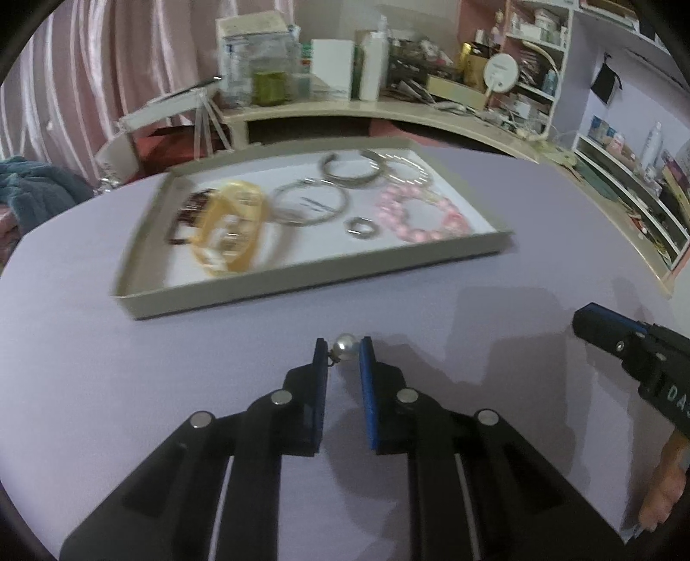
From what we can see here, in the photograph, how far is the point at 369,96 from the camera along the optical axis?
0.619 meters

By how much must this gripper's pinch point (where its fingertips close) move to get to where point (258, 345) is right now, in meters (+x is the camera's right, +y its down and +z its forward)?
(-0.048, 0.001, 0.010)

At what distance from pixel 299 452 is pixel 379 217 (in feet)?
0.626

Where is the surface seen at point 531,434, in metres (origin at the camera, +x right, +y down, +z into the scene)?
(0.109, 0.089, 0.106)

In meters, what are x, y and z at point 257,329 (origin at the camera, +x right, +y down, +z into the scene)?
(-0.051, 0.027, 0.148)

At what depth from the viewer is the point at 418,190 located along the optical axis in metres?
0.249

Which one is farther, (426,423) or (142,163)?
(142,163)

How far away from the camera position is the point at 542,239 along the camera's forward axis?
0.228 meters

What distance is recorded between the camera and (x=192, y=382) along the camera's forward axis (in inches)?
4.82

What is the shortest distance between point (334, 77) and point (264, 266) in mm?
650

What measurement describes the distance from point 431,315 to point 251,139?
61.0 centimetres

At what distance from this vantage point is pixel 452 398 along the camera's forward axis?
0.125m

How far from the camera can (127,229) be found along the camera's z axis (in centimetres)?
20.6

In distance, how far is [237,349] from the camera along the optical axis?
13.8 centimetres

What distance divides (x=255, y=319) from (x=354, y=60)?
0.731 meters

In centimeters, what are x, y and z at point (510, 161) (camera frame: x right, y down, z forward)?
(30.3, -21.9, 37.8)

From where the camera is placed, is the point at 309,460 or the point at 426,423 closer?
the point at 426,423

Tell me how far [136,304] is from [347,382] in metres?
0.138

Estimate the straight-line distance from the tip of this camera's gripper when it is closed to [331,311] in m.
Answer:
0.034

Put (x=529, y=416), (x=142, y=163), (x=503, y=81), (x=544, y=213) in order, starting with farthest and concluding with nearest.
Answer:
(x=503, y=81) > (x=142, y=163) > (x=544, y=213) > (x=529, y=416)

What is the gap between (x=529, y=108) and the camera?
0.620 metres

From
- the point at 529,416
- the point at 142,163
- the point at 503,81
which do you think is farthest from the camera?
the point at 503,81

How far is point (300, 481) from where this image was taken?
96mm

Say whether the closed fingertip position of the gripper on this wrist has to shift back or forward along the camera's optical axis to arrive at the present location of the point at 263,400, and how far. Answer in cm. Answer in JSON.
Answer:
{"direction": "back", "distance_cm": 5.4}

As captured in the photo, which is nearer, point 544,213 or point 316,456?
point 316,456

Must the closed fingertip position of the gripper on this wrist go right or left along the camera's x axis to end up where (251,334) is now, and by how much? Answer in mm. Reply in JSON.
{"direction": "left", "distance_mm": 54}

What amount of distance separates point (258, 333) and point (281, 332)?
1.4 cm
